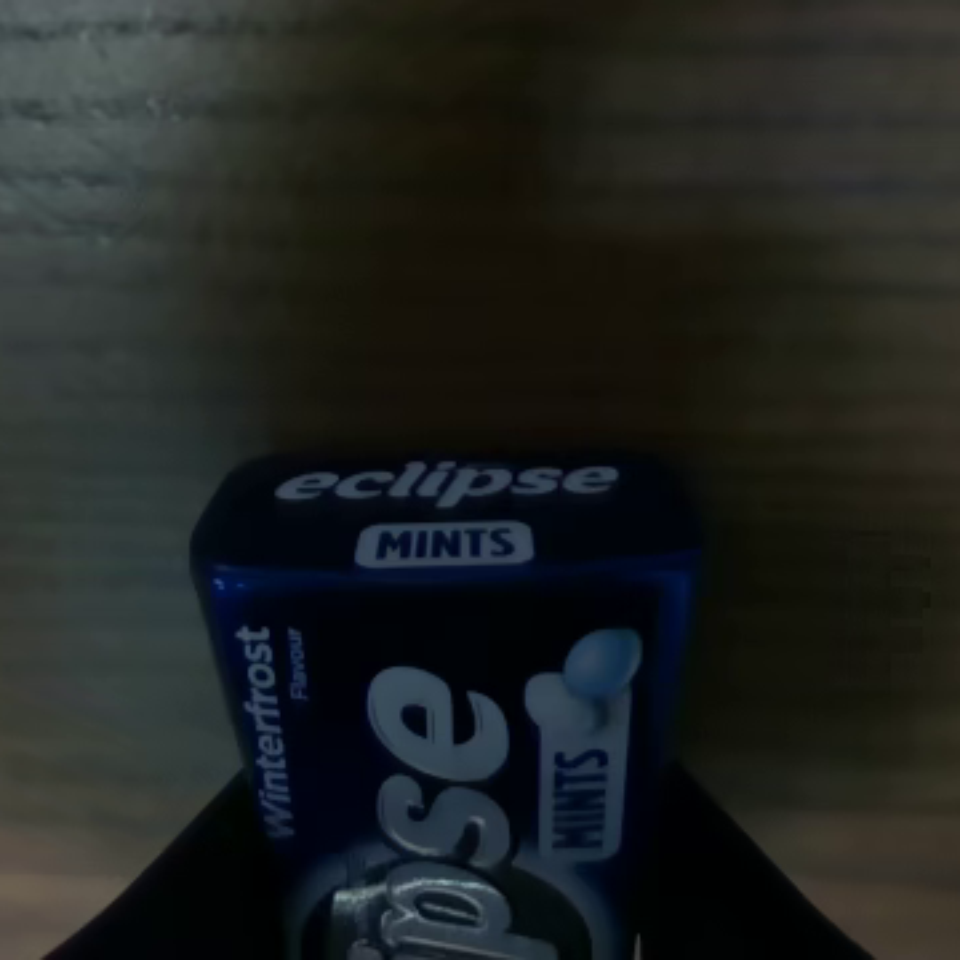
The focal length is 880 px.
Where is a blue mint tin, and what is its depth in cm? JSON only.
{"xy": [446, 708], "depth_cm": 6.3}
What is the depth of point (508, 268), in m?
0.08
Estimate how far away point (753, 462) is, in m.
0.08
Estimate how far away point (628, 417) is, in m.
0.08
